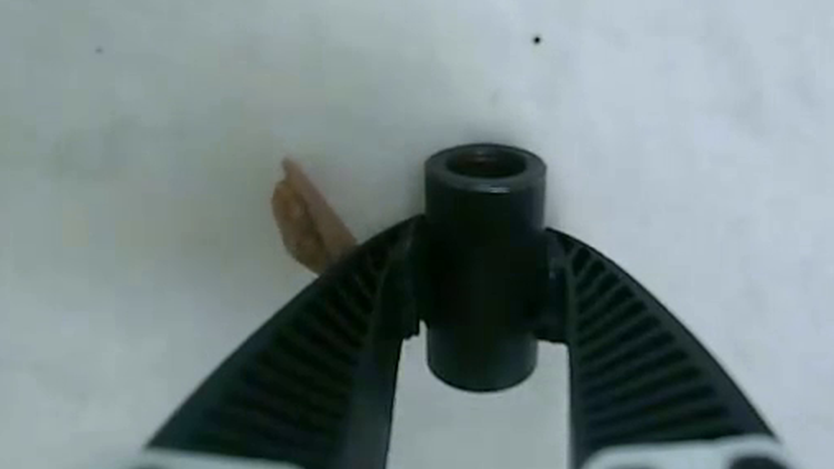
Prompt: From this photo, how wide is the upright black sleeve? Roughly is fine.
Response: 18 millimetres

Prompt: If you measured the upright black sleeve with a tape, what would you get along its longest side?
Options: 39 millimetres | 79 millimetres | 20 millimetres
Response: 39 millimetres

